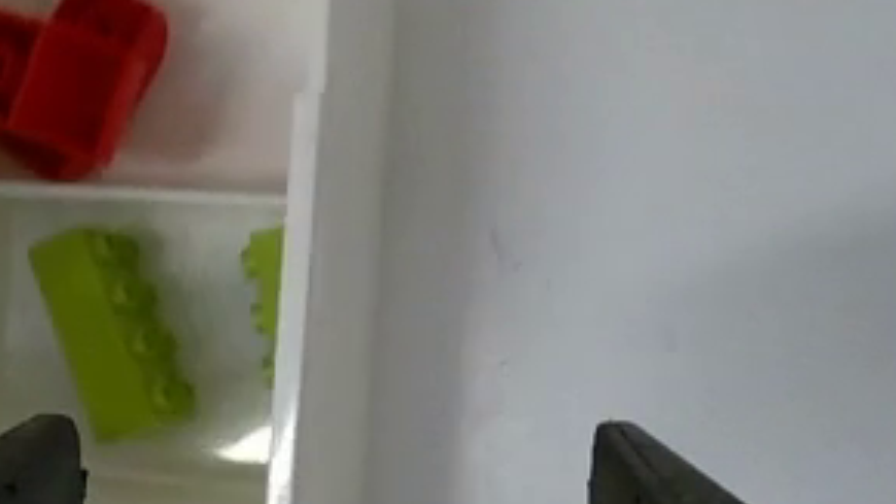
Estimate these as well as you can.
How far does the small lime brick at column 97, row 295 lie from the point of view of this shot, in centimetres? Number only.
36.0
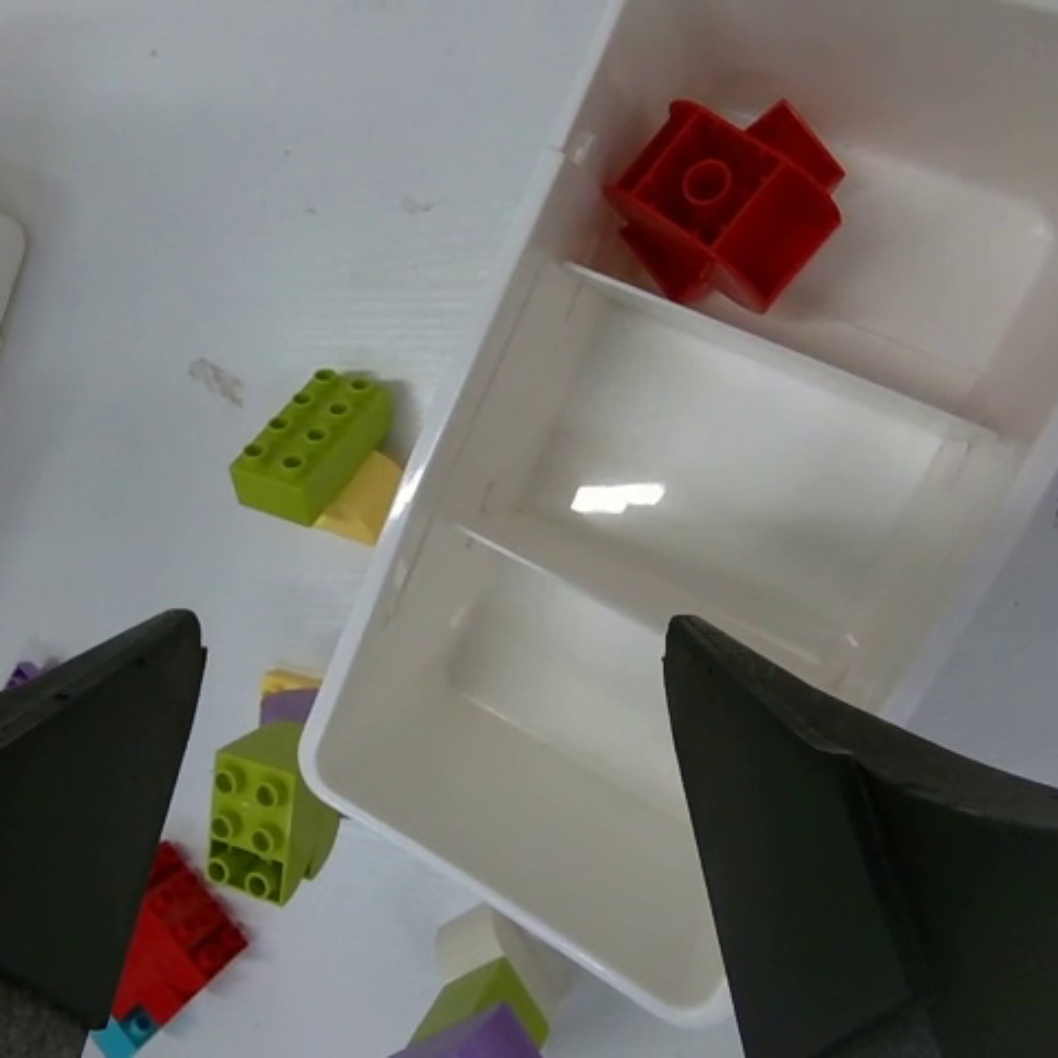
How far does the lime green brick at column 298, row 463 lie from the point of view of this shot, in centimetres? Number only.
30.7
